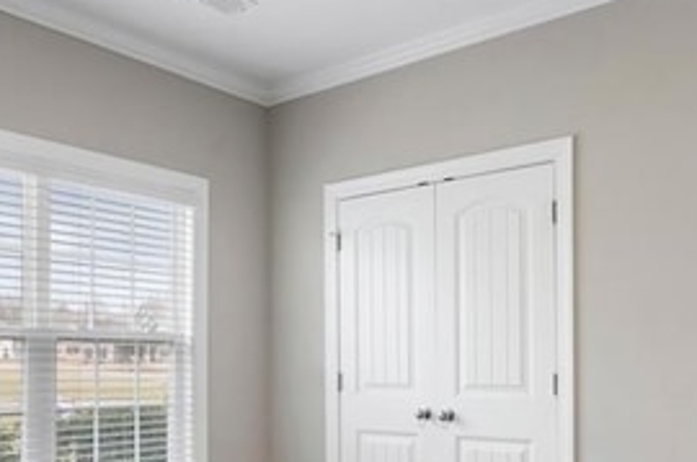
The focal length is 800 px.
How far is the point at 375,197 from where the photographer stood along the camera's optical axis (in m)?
4.22

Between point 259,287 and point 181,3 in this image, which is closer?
point 181,3

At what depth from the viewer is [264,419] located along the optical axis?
4.51 meters

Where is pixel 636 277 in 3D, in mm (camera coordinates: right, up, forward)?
(1191, -202, 3271)

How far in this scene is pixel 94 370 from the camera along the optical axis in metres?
3.76

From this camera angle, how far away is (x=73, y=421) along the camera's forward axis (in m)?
3.64

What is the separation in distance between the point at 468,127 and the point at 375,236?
0.73 m

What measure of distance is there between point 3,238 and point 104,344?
679 mm

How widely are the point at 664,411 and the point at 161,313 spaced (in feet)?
8.06

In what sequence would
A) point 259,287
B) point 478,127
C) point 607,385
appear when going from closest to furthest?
point 607,385 → point 478,127 → point 259,287

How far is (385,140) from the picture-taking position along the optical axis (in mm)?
4234

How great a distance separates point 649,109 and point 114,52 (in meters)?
2.48

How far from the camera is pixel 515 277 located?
363 cm

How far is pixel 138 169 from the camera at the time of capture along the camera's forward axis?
4.02 m

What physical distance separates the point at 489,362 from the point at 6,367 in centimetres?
215

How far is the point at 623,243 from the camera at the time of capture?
3332mm

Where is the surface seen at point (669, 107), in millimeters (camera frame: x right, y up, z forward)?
(1298, 482, 3289)

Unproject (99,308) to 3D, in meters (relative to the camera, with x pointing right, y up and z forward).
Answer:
(-1.19, -0.38, 3.81)

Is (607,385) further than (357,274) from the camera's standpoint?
No

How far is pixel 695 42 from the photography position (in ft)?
10.7

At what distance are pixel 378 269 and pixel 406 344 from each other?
1.41 feet

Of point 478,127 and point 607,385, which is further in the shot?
point 478,127

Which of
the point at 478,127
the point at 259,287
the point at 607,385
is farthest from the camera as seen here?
the point at 259,287
